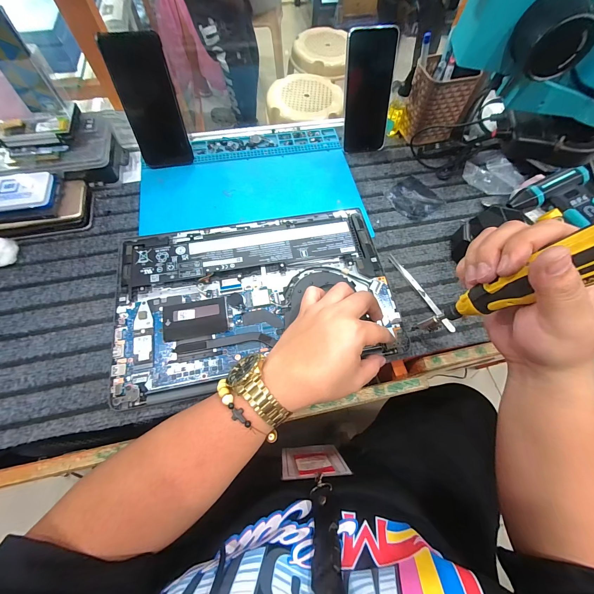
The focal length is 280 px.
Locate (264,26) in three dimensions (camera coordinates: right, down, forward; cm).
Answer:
(-17.2, -144.9, 147.7)

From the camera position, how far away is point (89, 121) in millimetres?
408

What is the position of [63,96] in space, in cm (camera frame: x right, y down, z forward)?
(-32.8, -28.3, 38.8)

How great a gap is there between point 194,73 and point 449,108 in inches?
68.94

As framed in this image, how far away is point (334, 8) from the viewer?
194.4 centimetres

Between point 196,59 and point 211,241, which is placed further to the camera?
point 196,59

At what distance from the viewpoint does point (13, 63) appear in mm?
339

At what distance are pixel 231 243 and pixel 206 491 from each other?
0.288m

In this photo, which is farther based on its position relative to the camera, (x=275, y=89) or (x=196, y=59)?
(x=196, y=59)

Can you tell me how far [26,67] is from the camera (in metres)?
0.345

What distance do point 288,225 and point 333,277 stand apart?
108 mm

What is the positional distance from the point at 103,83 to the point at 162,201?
0.614ft

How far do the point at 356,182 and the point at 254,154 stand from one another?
0.186 m

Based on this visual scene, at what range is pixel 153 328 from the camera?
33.9 cm

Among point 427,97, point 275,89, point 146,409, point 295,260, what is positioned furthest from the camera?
point 275,89

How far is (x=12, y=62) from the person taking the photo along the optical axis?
0.338m

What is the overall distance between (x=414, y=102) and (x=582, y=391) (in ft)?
1.568

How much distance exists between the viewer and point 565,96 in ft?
0.930

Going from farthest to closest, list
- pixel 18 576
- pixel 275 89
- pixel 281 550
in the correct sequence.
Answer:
pixel 275 89 → pixel 281 550 → pixel 18 576

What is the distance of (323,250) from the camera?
0.390m

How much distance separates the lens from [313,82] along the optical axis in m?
1.138

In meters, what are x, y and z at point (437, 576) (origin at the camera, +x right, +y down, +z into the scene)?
(0.119, 0.237, 0.234)

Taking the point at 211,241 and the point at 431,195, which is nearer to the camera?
the point at 211,241
